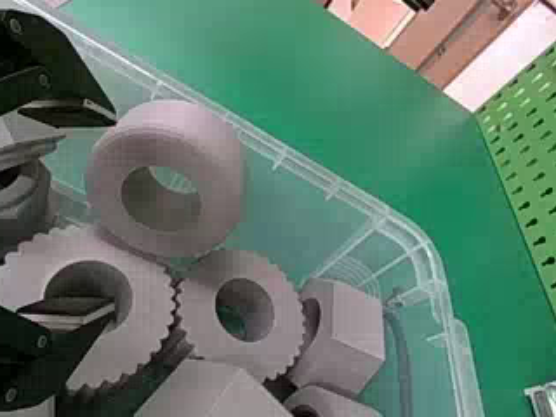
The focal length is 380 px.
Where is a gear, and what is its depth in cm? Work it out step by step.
Pixel: (235, 282)
Opposite edges: (182, 287), (302, 336)
Size in pixels = √((302 - 182)² + (336 - 287)²) = 130 px
Actual size ≈ 9.9 cm
Distance = focal length · actual size / size in pixels = 380 · 9.9 / 130 = 28.9 cm
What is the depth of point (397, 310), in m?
0.303
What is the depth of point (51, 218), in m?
0.289
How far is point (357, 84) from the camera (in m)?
0.816
